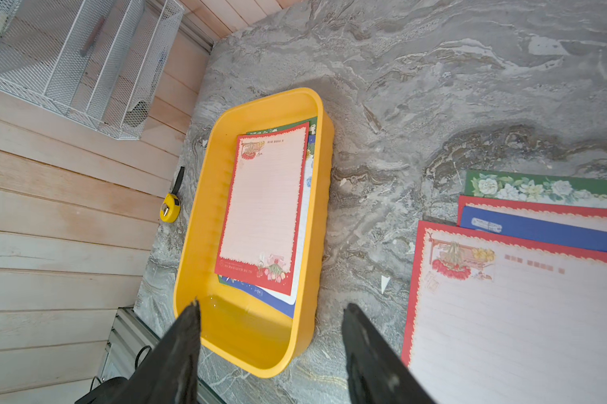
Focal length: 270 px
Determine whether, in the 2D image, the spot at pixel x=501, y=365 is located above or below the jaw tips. In the 2D image, the spot at pixel x=501, y=365 is below the jaw tips.
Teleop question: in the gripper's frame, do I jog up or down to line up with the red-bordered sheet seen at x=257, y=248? To aim directly at the red-bordered sheet seen at x=257, y=248, the end effector must shift, in its own frame, down.
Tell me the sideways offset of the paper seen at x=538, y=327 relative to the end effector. For the fingers to line up with the paper seen at x=538, y=327, the hand should shift 22.5 centimetres right.
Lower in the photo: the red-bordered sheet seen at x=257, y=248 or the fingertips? In the photo, the fingertips appear lower than the red-bordered sheet seen at x=257, y=248.
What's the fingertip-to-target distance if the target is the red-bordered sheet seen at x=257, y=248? From the fingertips, the distance to the red-bordered sheet seen at x=257, y=248 comes to 36.0 centimetres.
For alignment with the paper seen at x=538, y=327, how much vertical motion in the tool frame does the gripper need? For the arm to point straight at the paper seen at x=538, y=327, its up/down shift in the gripper's own frame is 12.8 centimetres down.
